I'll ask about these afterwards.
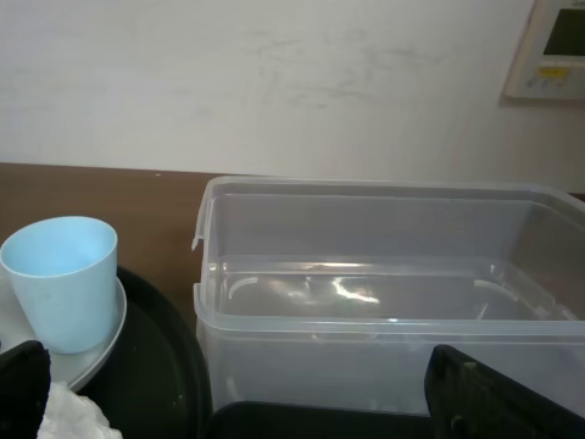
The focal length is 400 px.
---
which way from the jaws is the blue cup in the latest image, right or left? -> left
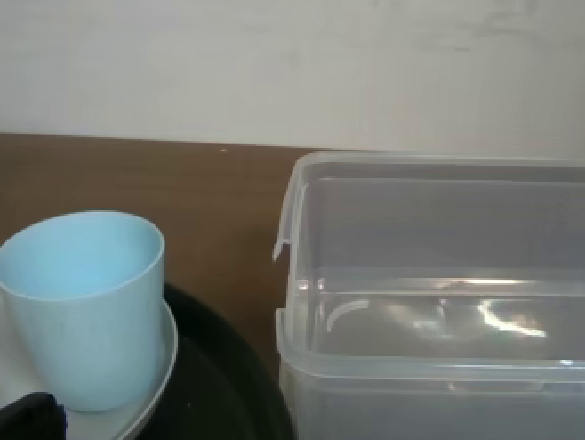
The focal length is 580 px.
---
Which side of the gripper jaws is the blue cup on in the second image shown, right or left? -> left
